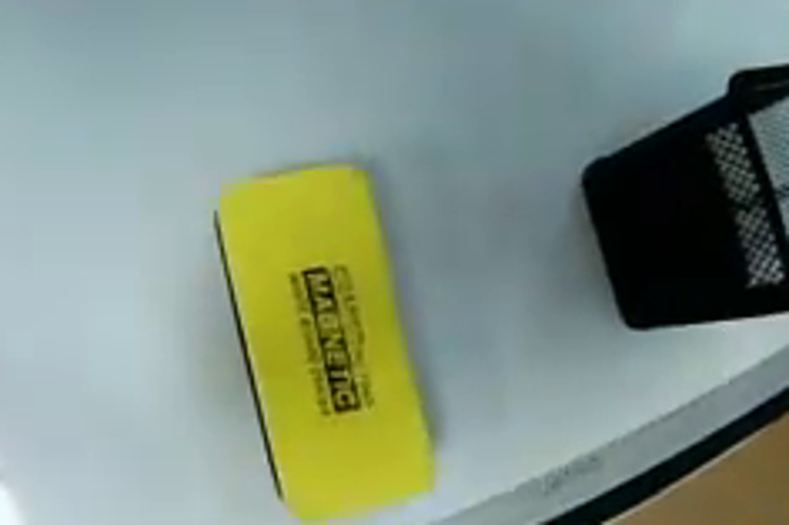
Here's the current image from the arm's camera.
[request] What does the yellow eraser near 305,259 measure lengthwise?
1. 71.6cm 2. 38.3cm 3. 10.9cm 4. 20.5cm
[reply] 3
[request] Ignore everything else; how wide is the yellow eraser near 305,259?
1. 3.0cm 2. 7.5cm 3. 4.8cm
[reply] 3
